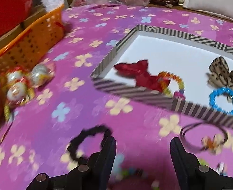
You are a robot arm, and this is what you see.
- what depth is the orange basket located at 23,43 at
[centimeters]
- 31.7 cm
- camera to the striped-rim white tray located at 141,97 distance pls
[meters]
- 0.231 m
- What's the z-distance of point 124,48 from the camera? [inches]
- 13.5 in
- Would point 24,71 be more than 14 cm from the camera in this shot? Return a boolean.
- true
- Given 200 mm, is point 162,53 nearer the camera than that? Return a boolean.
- false
